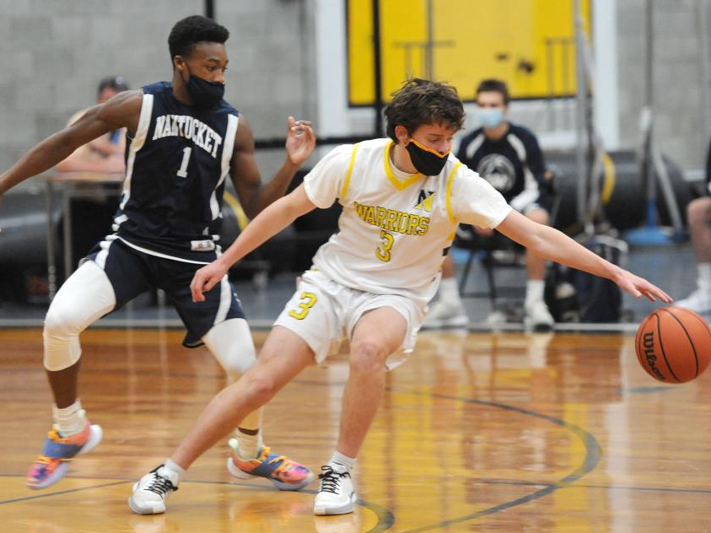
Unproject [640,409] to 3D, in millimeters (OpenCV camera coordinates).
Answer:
(1327, 666, 10700)

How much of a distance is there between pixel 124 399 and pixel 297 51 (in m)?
11.0

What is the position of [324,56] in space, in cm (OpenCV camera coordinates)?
(-30, -204, 2225)

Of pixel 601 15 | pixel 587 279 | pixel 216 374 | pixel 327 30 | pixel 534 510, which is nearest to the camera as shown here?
pixel 534 510

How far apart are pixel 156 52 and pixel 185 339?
50.4 feet

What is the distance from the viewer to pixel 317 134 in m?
20.8

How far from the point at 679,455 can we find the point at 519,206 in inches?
274

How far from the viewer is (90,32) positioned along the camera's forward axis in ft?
77.7

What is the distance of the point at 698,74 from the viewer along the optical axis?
26885mm

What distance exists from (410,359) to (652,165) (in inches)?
418

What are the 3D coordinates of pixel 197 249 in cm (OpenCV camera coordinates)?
(-58, -6, 842)

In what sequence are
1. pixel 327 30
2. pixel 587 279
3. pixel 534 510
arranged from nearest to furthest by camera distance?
1. pixel 534 510
2. pixel 587 279
3. pixel 327 30

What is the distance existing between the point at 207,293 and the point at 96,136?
69 cm

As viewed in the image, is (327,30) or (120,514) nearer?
(120,514)

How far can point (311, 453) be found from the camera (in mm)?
9271

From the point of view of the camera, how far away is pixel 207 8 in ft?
66.5

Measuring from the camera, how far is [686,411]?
34.5 feet

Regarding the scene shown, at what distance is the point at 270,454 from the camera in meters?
8.31

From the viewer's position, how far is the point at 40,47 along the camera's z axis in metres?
23.7

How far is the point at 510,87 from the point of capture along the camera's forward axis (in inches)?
960

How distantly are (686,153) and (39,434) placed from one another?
17.9m

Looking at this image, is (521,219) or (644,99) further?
(644,99)
